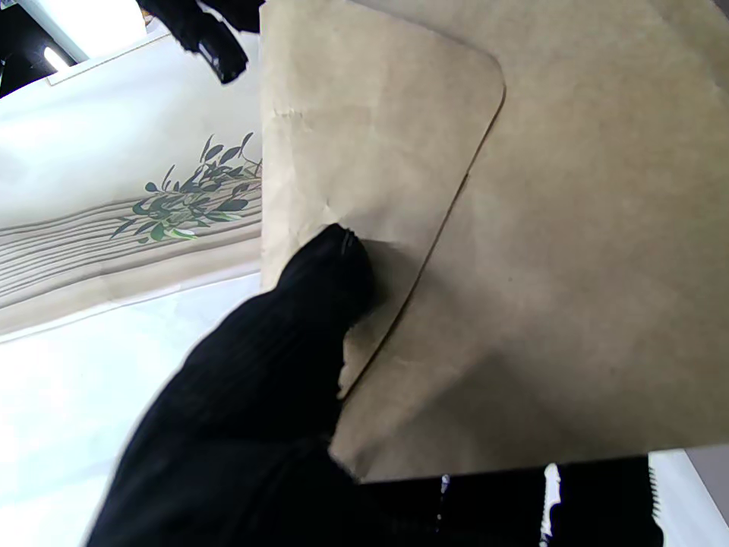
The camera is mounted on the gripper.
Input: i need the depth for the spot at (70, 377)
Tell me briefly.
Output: The camera is separated from the spot at (70, 377) by 585 mm.
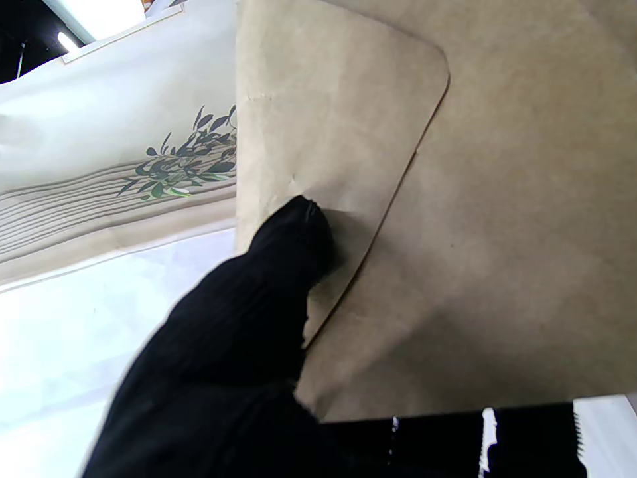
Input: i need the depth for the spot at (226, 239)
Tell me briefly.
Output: The camera is separated from the spot at (226, 239) by 639 mm.
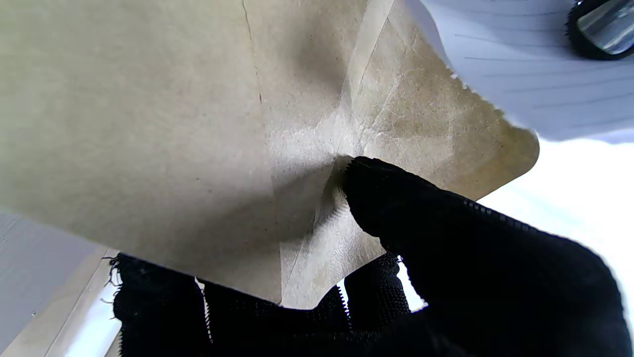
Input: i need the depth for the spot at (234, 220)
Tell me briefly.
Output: The camera is separated from the spot at (234, 220) by 84 mm.
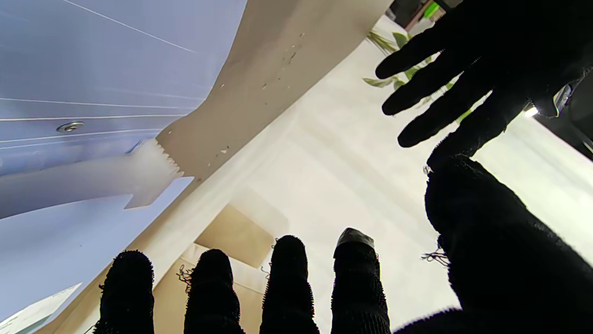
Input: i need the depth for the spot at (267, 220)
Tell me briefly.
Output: The camera is separated from the spot at (267, 220) by 565 mm.
